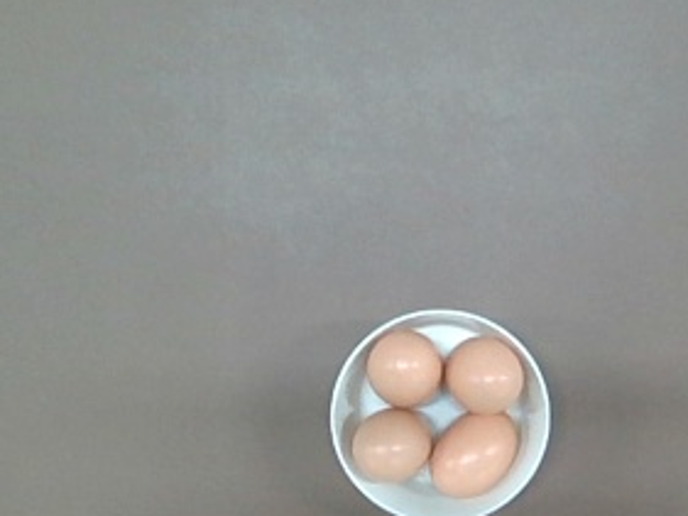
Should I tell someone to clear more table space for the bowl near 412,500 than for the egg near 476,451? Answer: yes
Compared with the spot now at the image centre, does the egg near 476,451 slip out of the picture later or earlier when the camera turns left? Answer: earlier
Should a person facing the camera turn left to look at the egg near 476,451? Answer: yes
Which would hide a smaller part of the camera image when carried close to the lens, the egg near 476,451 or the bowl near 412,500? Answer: the egg
